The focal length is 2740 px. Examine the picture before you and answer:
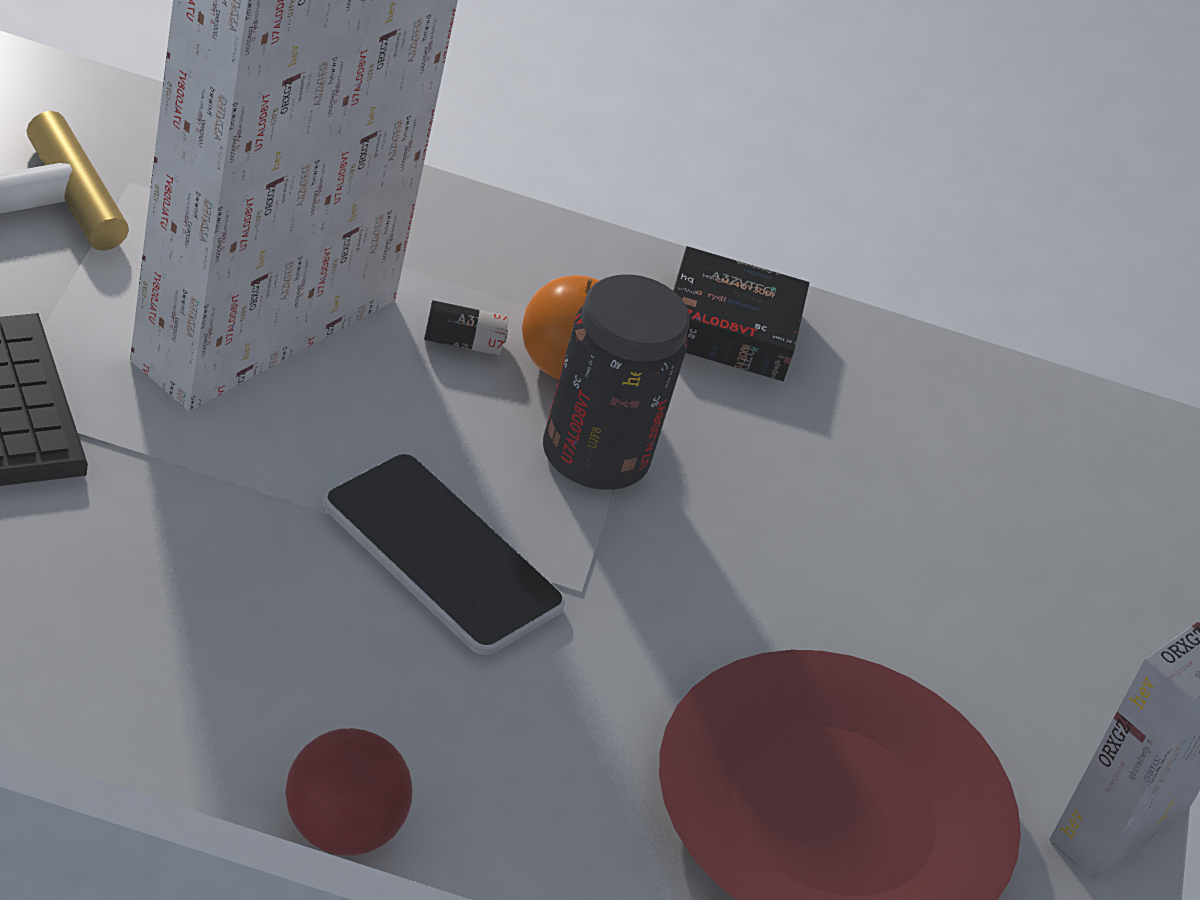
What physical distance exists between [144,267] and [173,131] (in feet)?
0.365

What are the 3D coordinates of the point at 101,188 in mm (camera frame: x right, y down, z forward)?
(-318, -167, 1749)

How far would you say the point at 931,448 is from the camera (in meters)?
1.779

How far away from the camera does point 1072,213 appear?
3.058 metres

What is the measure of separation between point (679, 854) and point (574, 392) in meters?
0.296

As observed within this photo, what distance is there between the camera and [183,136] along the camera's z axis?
1.540 meters

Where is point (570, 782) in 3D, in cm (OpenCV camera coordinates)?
(-1.6, 18.5, 152.2)

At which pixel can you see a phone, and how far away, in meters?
[444, 553], 1.610 meters

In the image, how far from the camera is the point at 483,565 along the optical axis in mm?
1610

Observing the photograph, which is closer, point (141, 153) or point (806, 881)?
point (806, 881)

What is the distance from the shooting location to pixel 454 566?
1.604m

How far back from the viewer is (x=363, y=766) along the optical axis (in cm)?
141.6

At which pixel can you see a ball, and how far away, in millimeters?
[349,791], 1411 millimeters

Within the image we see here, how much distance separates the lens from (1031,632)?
1.679m

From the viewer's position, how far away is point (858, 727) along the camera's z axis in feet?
5.208

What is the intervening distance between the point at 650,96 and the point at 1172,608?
1.450 m

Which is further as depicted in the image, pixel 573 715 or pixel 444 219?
pixel 444 219

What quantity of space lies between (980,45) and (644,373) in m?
1.754

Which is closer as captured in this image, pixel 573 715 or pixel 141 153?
pixel 573 715
